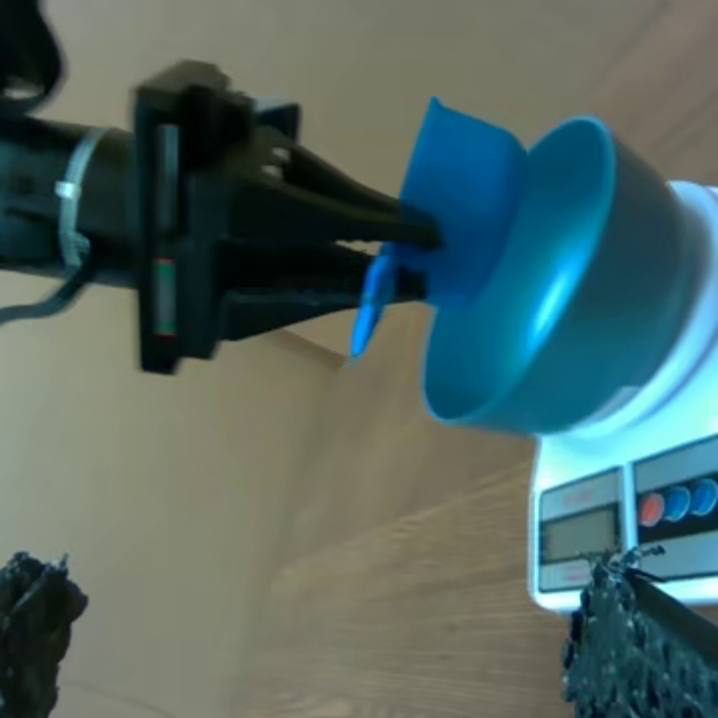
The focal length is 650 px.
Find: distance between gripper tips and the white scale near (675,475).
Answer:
approximately 236 millimeters
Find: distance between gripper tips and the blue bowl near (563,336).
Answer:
approximately 200 millimeters
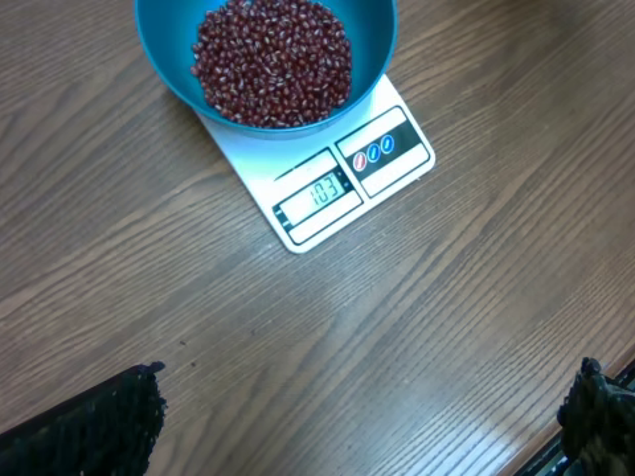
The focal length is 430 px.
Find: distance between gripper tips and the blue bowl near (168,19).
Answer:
approximately 307 millimeters
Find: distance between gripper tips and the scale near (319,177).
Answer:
approximately 277 millimeters
